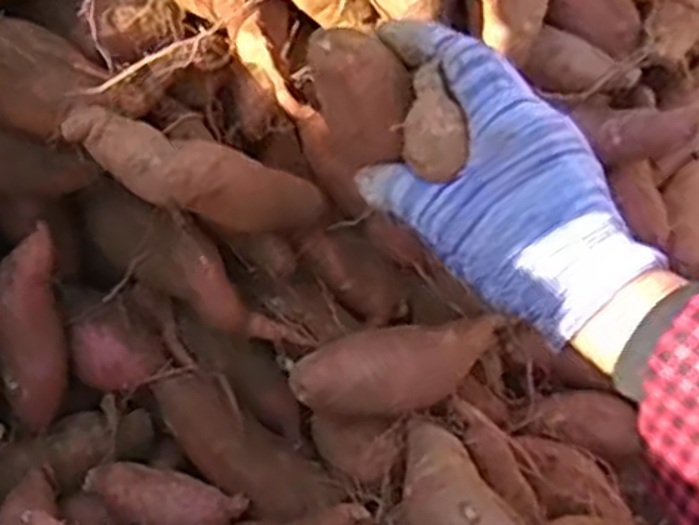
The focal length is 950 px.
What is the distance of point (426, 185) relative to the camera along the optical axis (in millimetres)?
415

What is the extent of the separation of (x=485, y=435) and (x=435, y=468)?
2.03 inches

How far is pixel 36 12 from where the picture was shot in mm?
460

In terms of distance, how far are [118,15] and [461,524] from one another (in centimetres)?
29.8

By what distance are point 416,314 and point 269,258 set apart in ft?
0.312

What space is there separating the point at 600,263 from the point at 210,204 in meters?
0.185

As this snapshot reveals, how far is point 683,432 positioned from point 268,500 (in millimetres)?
203

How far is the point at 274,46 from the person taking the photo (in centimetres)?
51.9

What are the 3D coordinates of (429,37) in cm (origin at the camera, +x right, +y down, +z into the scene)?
(3.0, -9.3, 41.1)

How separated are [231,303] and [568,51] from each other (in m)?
0.245

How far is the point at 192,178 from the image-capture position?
0.449 m

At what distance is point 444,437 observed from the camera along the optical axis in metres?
0.470

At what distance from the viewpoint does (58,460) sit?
18.99 inches

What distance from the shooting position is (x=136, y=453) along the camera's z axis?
49.2 centimetres

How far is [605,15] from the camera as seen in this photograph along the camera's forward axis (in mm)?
583

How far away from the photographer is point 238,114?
533 millimetres

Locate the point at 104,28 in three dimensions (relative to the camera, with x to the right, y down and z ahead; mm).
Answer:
(-128, -122, 482)

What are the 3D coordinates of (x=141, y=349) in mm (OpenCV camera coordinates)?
(-113, 47, 501)
